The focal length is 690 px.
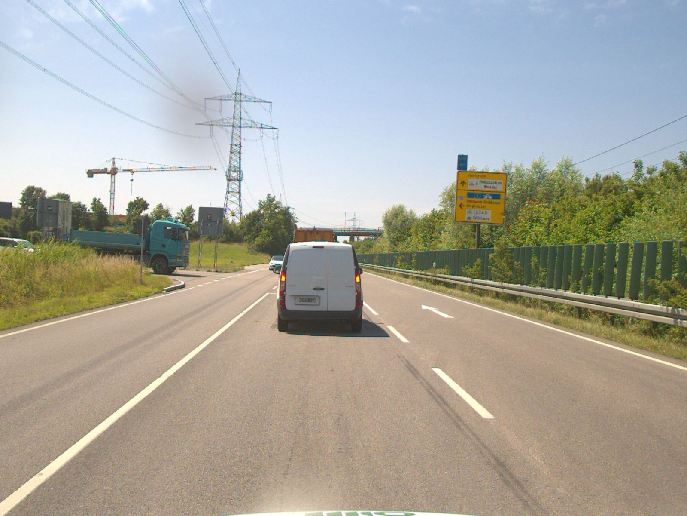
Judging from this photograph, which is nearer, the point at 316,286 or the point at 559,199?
the point at 316,286

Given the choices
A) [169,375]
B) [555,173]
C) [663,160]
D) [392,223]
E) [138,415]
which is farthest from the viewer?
[392,223]

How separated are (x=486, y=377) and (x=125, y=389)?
4.49 metres

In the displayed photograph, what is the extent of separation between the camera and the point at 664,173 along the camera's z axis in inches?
800

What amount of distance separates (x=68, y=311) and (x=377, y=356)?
9.72 m

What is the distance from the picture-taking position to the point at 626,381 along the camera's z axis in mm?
8966

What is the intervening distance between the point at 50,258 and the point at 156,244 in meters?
22.6

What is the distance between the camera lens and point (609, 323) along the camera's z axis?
15.2 metres

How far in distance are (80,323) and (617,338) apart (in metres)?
11.3

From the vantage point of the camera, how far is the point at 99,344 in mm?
11623

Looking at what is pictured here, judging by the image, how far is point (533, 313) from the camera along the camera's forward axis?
19.5 metres

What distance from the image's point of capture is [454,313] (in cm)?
1936

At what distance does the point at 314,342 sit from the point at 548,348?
4117 mm

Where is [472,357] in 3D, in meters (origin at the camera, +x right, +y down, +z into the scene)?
(1.99, 1.47, 10.80)

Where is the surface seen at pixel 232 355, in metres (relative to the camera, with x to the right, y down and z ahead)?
(-1.68, 1.41, 10.54)

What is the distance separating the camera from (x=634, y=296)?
50.0 ft

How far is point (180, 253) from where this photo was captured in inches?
1775

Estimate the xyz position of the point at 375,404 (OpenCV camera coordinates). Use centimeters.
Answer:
(34, 146, 726)

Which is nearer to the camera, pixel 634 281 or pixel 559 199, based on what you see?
pixel 634 281

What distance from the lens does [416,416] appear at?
6.75 m

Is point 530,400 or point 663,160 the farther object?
point 663,160

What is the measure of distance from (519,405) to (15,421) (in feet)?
16.3

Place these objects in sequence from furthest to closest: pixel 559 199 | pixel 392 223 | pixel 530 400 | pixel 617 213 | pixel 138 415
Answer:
pixel 392 223 → pixel 559 199 → pixel 617 213 → pixel 530 400 → pixel 138 415
